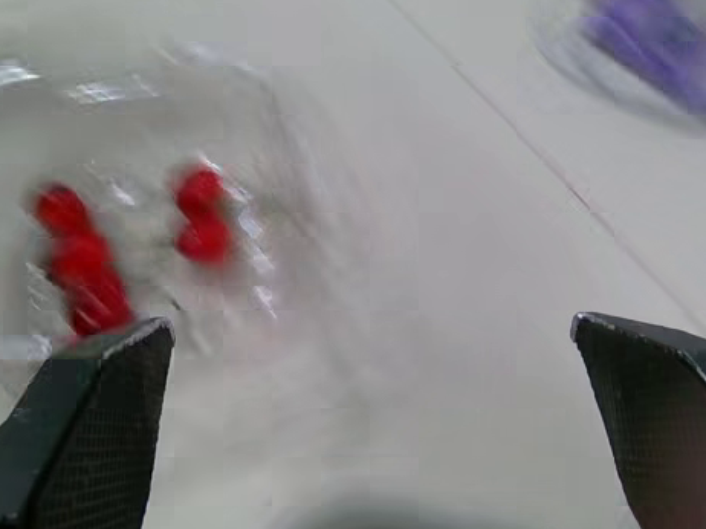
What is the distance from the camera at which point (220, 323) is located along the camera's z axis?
28.6cm

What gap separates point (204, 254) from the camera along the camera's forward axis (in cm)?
29.6

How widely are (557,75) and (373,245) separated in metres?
0.206

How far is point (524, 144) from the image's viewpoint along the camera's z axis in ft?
1.243

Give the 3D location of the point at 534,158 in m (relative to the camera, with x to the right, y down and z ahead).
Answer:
(0.109, -0.064, 0.372)

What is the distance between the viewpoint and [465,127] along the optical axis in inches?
15.02

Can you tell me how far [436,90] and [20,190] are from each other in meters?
0.259

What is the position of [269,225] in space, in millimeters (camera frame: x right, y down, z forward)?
(-44, -21, 316)

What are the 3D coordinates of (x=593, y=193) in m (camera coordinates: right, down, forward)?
(0.141, -0.042, 0.361)

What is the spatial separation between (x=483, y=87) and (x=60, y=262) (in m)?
0.284

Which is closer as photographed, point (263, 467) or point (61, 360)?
point (61, 360)

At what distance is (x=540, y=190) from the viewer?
0.357 metres

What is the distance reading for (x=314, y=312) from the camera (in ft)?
0.947

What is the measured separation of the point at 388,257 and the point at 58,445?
0.853 feet

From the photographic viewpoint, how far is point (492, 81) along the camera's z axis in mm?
411

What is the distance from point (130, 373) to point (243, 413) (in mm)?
188

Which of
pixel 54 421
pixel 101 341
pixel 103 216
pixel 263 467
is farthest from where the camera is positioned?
pixel 103 216

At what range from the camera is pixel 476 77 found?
16.23 inches

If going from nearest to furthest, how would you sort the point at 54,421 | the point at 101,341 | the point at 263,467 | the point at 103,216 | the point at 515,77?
the point at 54,421
the point at 101,341
the point at 263,467
the point at 103,216
the point at 515,77

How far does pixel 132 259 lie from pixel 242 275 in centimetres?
5.7

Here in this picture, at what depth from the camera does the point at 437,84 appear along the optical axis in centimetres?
40.3

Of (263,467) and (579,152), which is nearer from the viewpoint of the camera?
(263,467)

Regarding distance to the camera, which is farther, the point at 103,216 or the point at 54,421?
the point at 103,216
